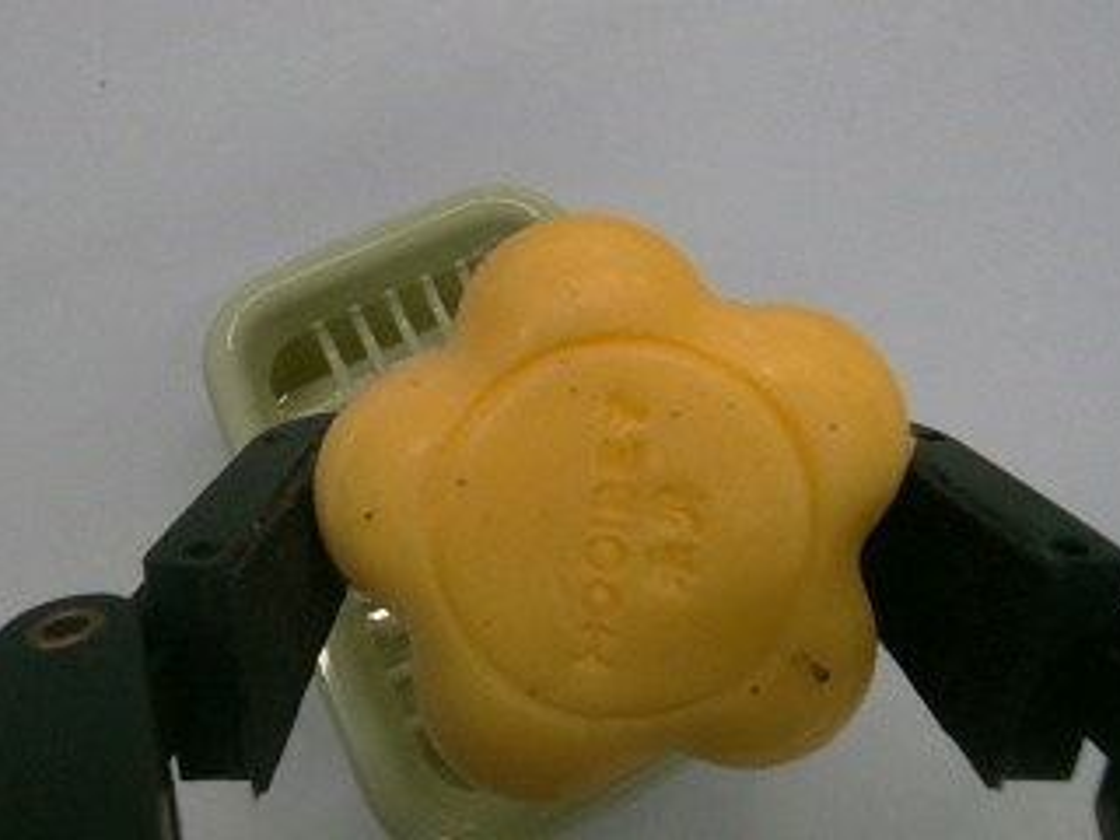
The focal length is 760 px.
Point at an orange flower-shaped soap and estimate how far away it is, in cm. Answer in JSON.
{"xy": [607, 481], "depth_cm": 6.9}
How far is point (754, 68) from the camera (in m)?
0.218
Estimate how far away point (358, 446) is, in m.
0.074
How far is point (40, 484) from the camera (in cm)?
17.9
